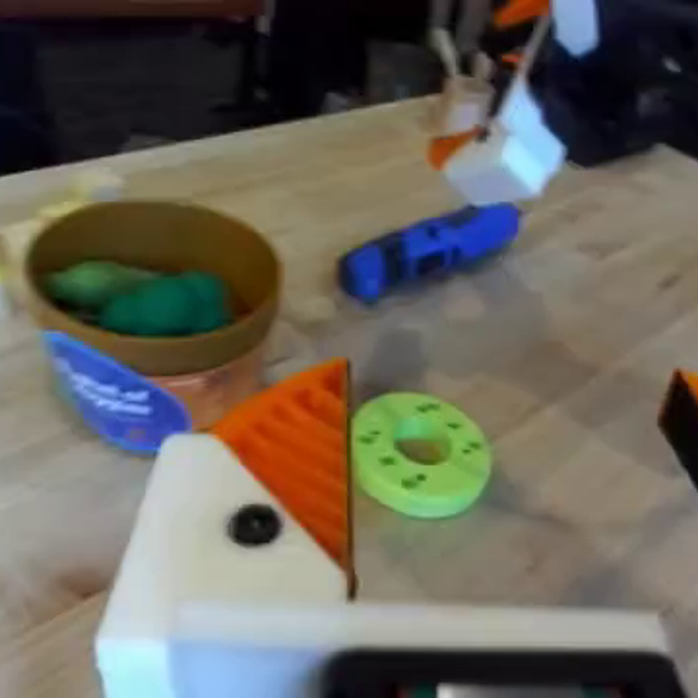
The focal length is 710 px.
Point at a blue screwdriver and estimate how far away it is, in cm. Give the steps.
Location: (429, 247)
Endpoints: (420, 221), (439, 276)
Size in pixels = sqrt((439 - 420)**2 + (276 - 221)**2) = 58 px
Physical size ~ 4.9 cm
Depth = focal length * physical size / size in pixels = 710 * 4.9 / 58 = 60.0 cm
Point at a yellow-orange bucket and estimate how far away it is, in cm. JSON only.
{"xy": [146, 379], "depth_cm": 36.4}
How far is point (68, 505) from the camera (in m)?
0.385
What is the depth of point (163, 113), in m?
2.857
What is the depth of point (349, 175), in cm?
73.7
